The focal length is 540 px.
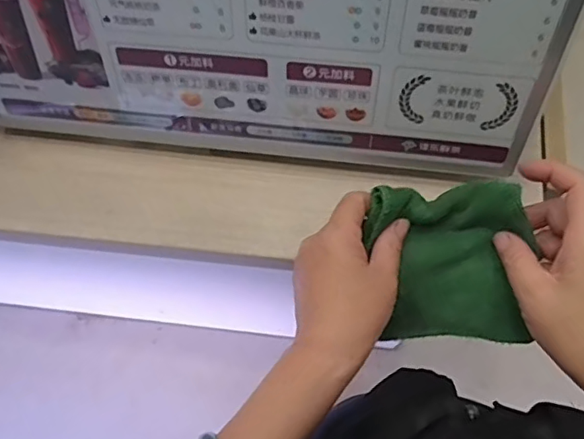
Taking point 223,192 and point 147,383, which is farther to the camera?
point 147,383

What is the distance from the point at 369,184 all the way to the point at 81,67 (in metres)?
0.237

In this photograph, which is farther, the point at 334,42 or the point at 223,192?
the point at 223,192

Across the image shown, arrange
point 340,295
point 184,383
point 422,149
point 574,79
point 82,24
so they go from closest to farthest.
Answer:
point 340,295
point 82,24
point 422,149
point 184,383
point 574,79

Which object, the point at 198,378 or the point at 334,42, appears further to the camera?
the point at 198,378

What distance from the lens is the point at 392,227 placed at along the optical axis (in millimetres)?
372

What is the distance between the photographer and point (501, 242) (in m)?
0.360

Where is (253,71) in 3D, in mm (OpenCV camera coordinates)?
(-27, -105, 381)

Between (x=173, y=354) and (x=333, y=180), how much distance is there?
89.7cm

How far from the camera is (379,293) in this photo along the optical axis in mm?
340

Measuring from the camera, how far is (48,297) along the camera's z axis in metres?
1.250

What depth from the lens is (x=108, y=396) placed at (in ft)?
3.934

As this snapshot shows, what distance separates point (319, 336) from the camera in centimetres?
32.7

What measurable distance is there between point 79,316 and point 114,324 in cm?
8.5

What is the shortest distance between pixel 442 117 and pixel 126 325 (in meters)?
1.036

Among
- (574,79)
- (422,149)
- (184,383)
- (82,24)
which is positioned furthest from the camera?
(574,79)

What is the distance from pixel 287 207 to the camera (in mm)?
434

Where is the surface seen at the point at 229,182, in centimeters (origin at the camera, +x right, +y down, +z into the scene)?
(-5.1, -3.1, 44.1)

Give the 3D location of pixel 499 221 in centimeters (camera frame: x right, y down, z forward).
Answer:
(14.0, 0.1, 36.3)

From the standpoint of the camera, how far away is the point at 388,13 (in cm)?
33.5

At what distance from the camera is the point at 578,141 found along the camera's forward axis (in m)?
1.615

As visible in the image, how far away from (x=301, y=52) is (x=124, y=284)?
1.008 m

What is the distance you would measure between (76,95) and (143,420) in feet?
3.056
